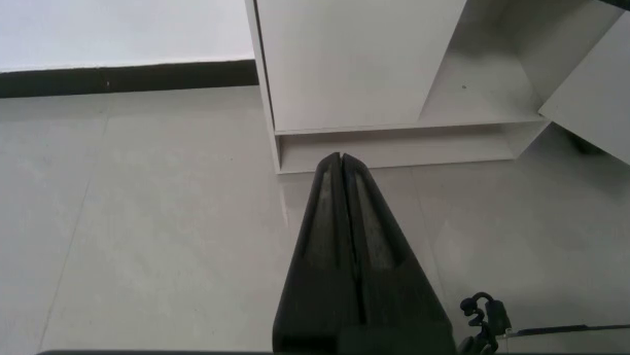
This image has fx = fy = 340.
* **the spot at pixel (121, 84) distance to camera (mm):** 629
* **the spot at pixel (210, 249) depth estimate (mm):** 507
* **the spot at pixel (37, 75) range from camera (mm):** 600
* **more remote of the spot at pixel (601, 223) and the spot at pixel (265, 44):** spot at pixel (601, 223)
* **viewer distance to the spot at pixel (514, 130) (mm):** 564
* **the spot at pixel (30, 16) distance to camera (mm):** 524
